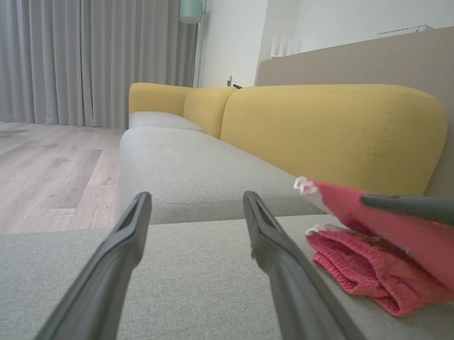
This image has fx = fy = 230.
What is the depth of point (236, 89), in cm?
162.6
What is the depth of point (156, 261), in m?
0.280
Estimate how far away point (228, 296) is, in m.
0.237
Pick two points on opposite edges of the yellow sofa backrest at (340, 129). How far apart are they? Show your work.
Actual size ≈ 110.5 cm
Opposite edges: (225, 109), (442, 148)
Size in the image = √((442 − 225)² + (148 − 109)²) = 220 px
